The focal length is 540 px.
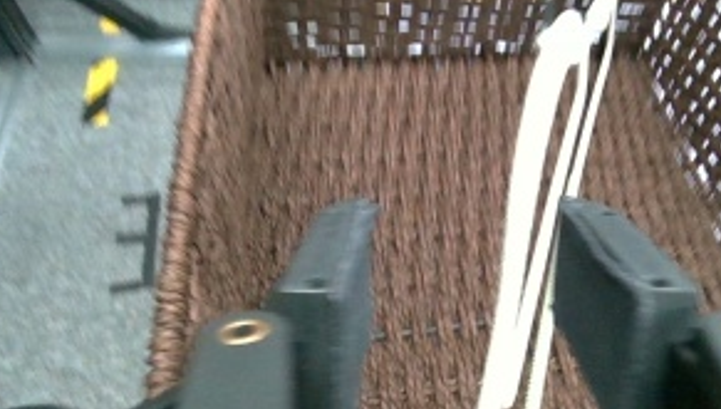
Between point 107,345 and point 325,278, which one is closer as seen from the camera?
point 325,278

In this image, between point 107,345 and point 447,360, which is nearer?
point 447,360

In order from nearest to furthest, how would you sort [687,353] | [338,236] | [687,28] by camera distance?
[687,353] → [338,236] → [687,28]

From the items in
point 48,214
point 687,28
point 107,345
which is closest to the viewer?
point 687,28

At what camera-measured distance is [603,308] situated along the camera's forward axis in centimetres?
7.7

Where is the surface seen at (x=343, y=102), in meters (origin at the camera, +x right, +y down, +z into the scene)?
(-0.009, -0.060, 0.321)

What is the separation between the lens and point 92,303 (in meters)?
0.975

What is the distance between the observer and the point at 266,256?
264 millimetres

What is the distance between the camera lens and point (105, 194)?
1.098 metres

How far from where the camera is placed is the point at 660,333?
0.223 feet

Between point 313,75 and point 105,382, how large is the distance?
78.0 centimetres

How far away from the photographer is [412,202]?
28.3cm

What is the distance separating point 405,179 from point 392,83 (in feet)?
0.238

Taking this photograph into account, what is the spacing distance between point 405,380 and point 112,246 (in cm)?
93.1

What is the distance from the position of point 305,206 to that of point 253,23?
9.5cm

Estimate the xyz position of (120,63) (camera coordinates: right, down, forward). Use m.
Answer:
(-0.551, -0.326, 1.297)

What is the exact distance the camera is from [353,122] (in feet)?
1.025

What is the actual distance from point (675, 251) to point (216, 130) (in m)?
0.237

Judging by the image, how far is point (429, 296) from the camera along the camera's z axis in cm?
25.4

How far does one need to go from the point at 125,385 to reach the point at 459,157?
0.807m

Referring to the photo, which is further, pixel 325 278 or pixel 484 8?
pixel 484 8

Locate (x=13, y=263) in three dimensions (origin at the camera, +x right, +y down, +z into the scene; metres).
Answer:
(-0.619, 0.107, 1.019)

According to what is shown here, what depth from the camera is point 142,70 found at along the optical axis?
1.285m
